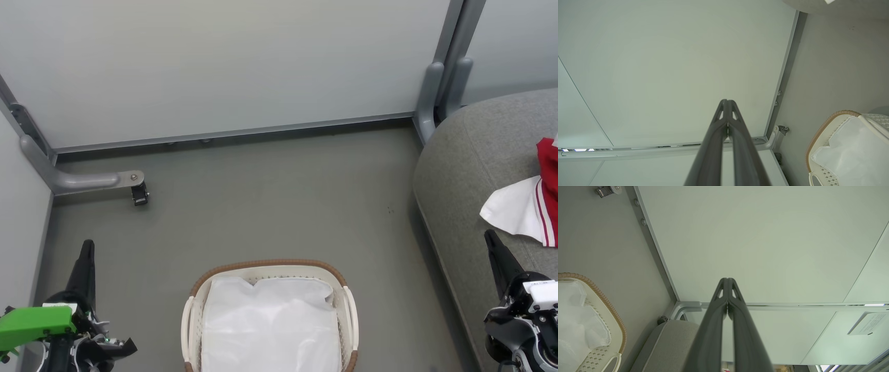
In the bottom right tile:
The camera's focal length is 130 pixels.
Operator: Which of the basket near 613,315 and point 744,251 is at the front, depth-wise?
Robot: The nearer one is the basket near 613,315.
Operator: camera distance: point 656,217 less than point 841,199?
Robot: No
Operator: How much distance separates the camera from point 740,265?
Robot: About 28.2 inches from the camera.
